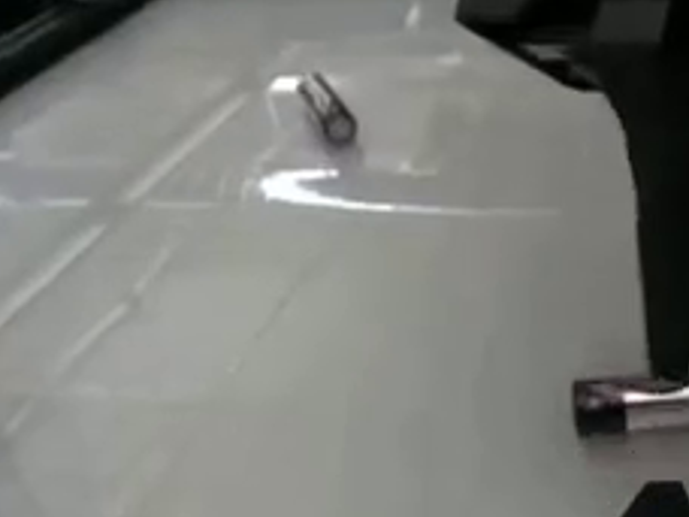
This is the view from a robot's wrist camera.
Q: the depth at the point at (182, 340)? Use meters. Round it.
A: 0.32 m
Q: From where this photo was taken, how far away is the point at (330, 406)? Use meters. Round it.
A: 0.27 m
Q: I need to know: is the silvery battery near (660, 403) nearer the camera than the point at (74, 448) is?
A: yes
